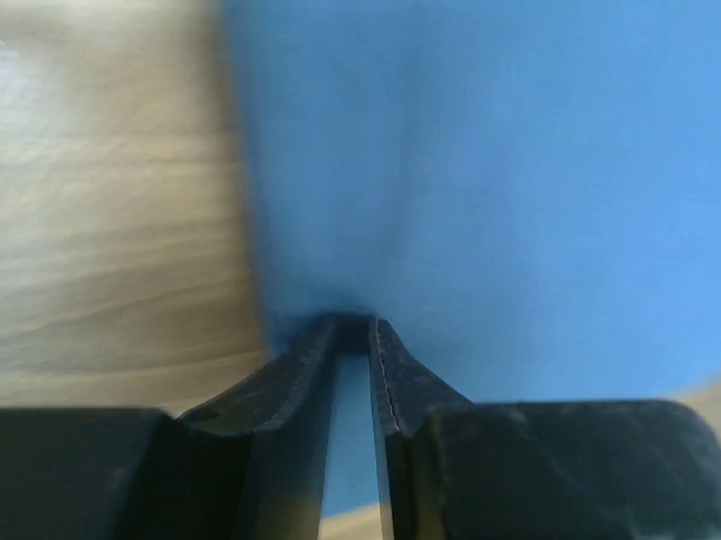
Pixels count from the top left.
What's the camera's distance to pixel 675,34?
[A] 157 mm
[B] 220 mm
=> A
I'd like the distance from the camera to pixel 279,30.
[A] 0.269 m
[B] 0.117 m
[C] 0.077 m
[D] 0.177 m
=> B
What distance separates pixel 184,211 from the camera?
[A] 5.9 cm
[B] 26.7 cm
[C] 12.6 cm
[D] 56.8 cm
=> C
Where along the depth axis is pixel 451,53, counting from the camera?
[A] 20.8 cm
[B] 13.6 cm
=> B
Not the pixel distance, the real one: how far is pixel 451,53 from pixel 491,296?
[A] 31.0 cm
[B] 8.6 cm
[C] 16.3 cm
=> B
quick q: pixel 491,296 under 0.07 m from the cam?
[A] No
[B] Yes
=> A
